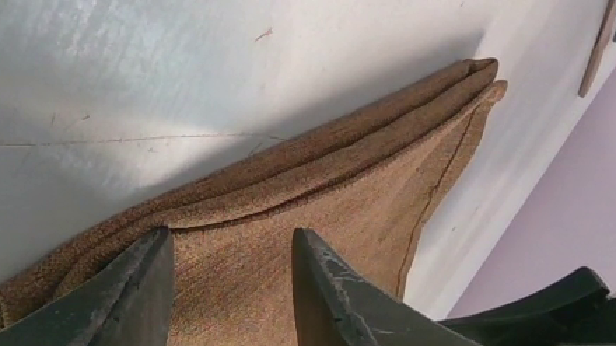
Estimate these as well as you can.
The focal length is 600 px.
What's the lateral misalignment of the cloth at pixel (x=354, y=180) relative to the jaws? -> Right by 1.7 inches.
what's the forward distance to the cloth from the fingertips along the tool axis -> 1.7 inches.
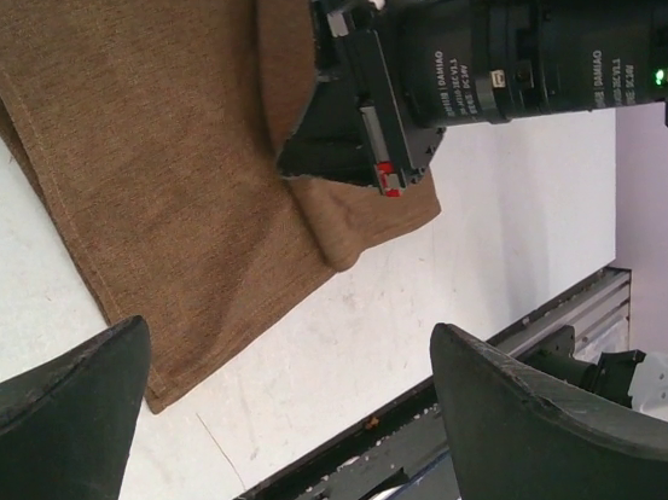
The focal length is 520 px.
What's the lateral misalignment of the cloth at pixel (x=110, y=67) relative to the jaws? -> Left by 3.7 inches.
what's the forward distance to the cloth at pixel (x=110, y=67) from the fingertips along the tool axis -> 7.0 inches.
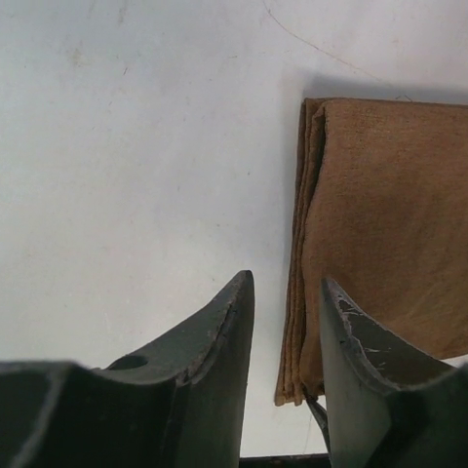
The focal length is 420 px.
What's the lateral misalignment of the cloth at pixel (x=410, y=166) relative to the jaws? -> Right by 3.7 inches.
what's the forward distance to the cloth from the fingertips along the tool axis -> 6.2 inches.
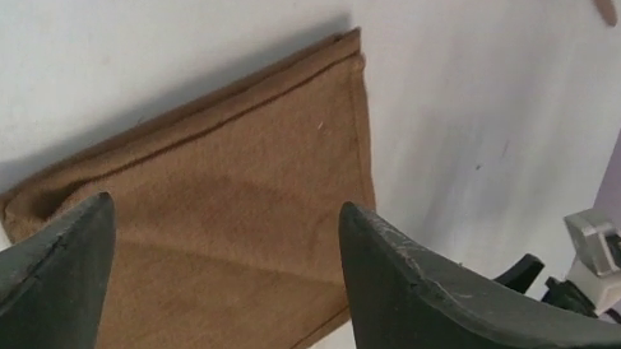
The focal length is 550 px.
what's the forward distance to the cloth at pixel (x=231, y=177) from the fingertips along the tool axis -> 4.5 inches.
